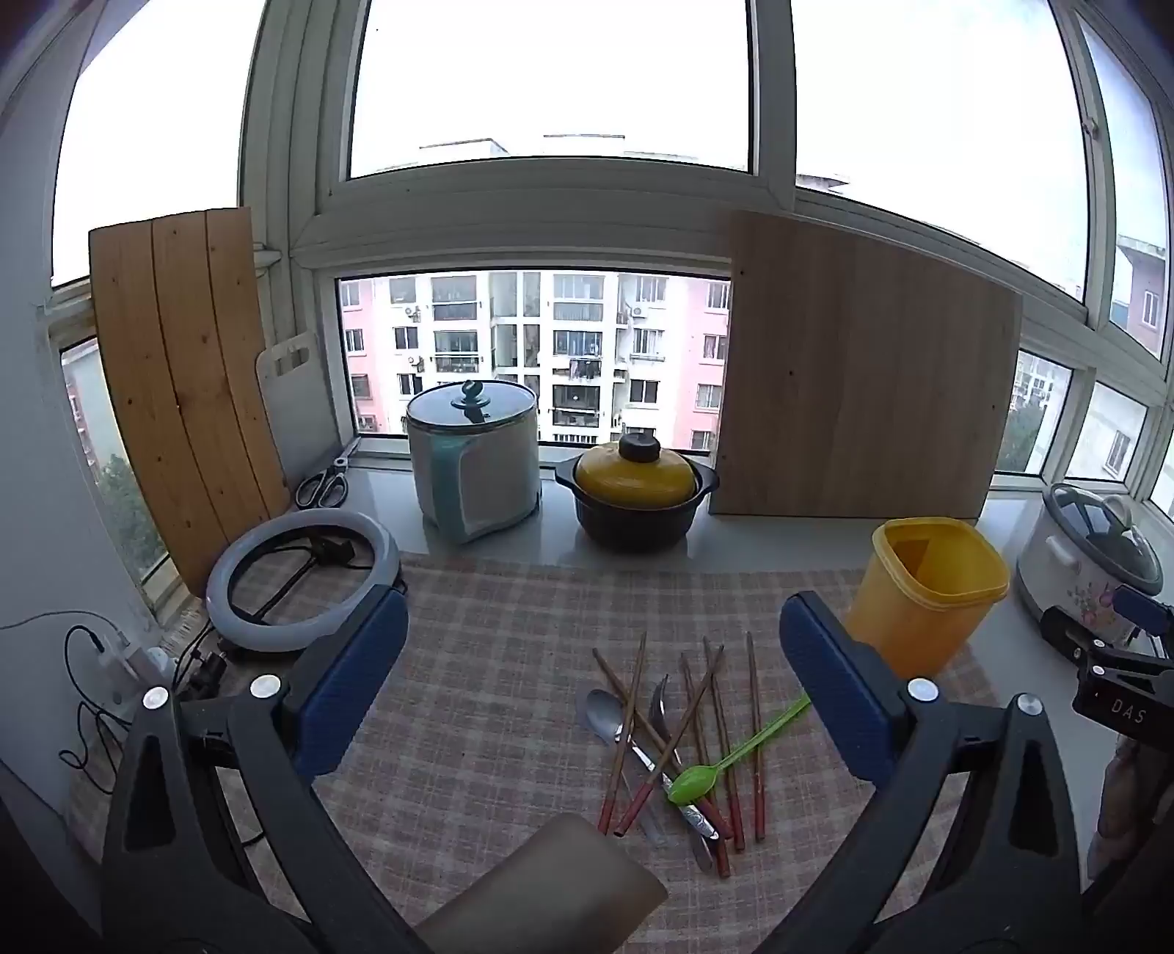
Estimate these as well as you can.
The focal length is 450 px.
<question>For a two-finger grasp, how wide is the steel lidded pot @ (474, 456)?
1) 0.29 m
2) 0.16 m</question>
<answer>2</answer>
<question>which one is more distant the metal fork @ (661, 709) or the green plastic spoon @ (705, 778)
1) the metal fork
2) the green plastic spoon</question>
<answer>1</answer>
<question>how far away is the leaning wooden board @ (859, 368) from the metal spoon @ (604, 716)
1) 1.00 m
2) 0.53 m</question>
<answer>2</answer>
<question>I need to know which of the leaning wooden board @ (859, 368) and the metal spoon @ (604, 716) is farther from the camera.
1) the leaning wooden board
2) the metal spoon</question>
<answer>1</answer>
